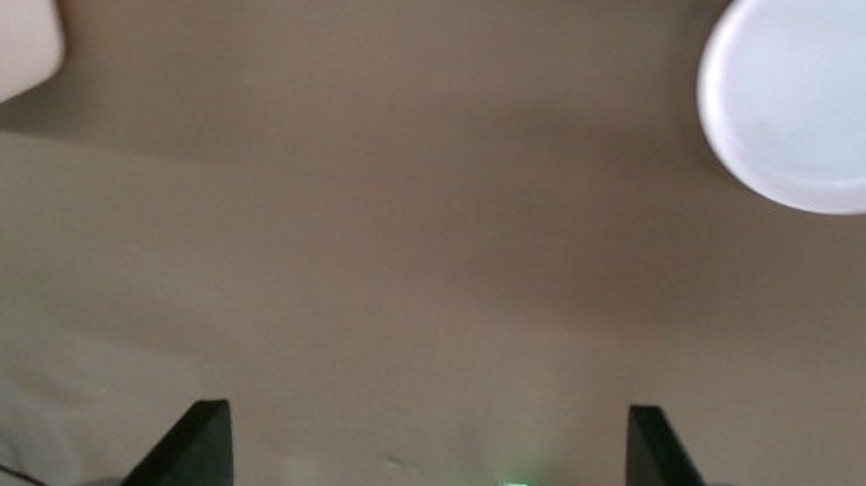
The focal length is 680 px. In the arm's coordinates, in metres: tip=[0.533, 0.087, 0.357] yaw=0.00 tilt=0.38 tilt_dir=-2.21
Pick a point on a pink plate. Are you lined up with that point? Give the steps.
Pink plate: pixel (863, 74)
Spot straight below the gripper: (576, 57)
Offset right in the picture ~ 0.189 m
Offset up in the picture ~ 0.000 m
Picture right, in the arm's axes = (cos(yaw), sin(yaw)) = (cos(0.00), sin(0.00)) = (1.000, 0.000)
Picture up, in the arm's axes = (-sin(yaw), cos(yaw)) = (0.000, 1.000)
Move = offset right * picture right + offset up * picture up = 0.189 * (1.000, 0.000) + 0.000 * (0.000, 1.000) = (0.189, 0.000) m
Target = tip + move = (0.533, 0.087) + (0.189, 0.000) = (0.722, 0.087) m
Length of the move = sqrt(0.189**2 + 0.000**2) = 0.189 m
Lined up (within 0.02 m)? 0.189 >= 0.02, so no
